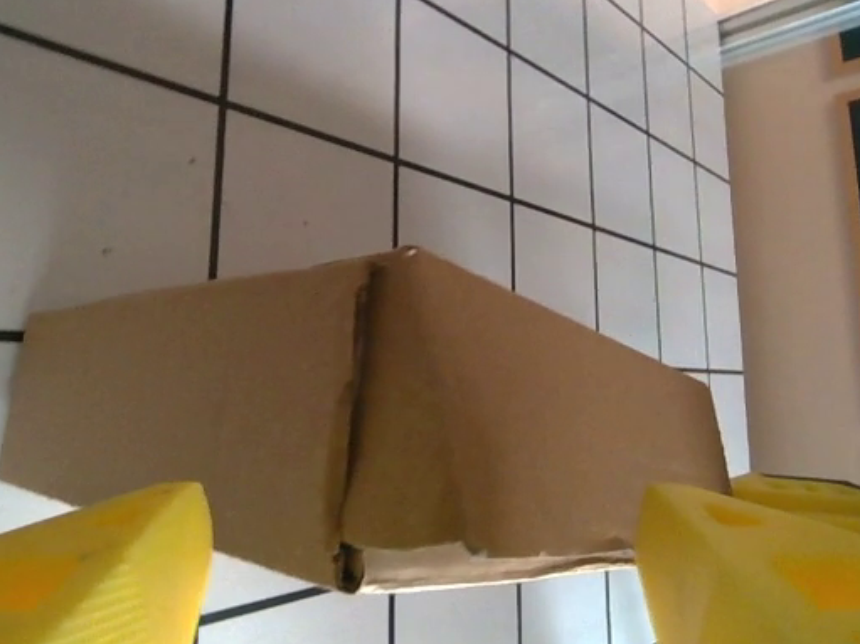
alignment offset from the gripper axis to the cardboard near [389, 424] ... 0.005 m to the left, then 0.005 m up
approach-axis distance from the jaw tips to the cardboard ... 0.014 m
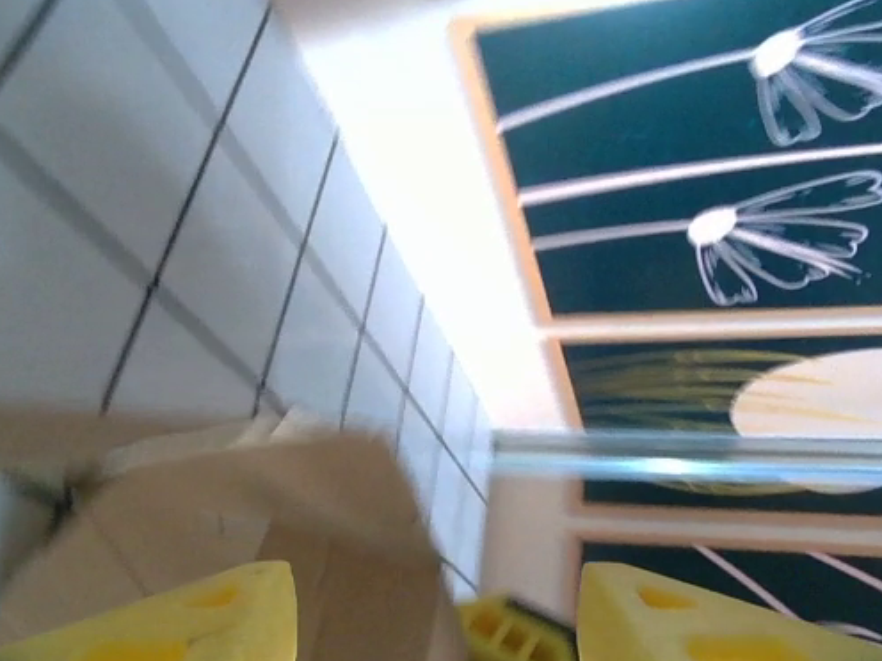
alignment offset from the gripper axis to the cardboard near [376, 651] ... 0.014 m to the left, then 0.090 m down
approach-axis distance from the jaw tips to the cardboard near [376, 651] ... 0.066 m
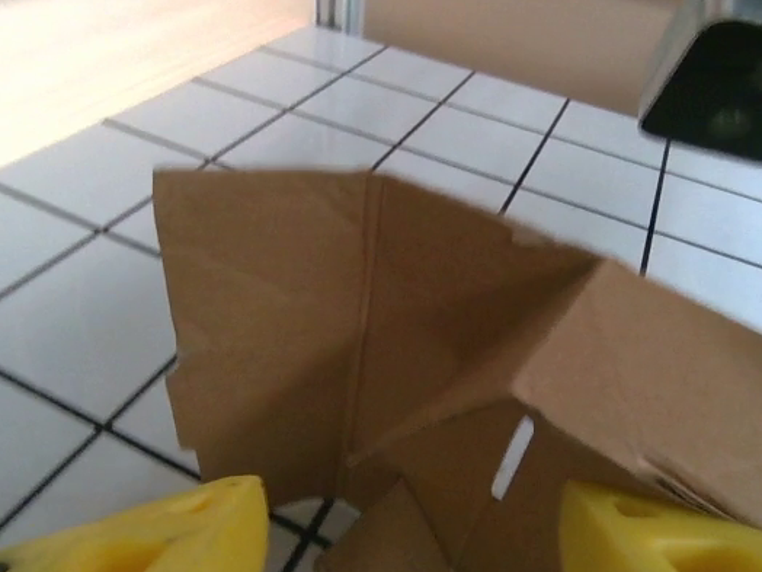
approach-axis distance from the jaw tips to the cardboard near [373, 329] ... 0.070 m
